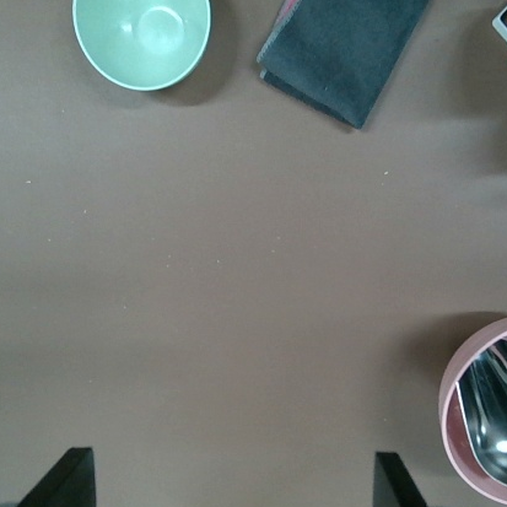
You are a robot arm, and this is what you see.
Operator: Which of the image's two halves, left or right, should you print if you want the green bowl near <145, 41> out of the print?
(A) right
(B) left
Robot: A
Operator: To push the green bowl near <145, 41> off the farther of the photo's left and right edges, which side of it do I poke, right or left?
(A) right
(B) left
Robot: B
